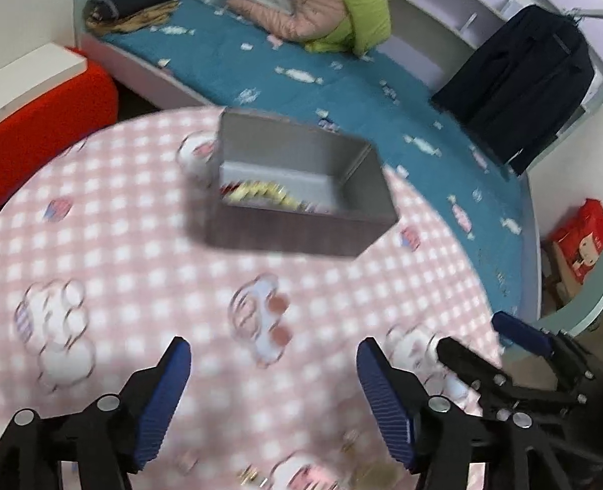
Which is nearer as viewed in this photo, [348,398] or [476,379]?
[476,379]

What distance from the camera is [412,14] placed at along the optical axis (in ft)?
3.946

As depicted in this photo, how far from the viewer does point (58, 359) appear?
0.152 meters

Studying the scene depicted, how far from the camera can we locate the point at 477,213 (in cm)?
96.7

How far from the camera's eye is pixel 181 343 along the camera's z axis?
0.108 metres

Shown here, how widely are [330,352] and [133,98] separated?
1.350 meters

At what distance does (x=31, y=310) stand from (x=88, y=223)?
0.084 meters

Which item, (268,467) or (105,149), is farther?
(105,149)

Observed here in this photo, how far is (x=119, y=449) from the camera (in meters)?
0.055

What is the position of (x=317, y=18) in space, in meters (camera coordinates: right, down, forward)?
(0.083, -0.882, 0.968)

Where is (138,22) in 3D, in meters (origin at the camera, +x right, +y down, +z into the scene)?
(-0.545, -0.802, 0.766)

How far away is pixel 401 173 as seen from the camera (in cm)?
87.8

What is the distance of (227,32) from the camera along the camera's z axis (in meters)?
0.961

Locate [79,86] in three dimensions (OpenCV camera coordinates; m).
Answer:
(-0.696, -0.533, 0.710)

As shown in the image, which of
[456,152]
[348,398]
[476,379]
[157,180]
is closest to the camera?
[476,379]

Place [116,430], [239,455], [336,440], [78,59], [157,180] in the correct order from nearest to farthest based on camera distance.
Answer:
[116,430]
[239,455]
[336,440]
[157,180]
[78,59]

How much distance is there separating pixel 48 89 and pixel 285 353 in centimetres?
103.9

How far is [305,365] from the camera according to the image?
222 millimetres

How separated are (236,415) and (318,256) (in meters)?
0.150

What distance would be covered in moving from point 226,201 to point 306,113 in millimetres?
755

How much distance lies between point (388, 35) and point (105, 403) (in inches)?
60.80

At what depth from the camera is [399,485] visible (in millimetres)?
198
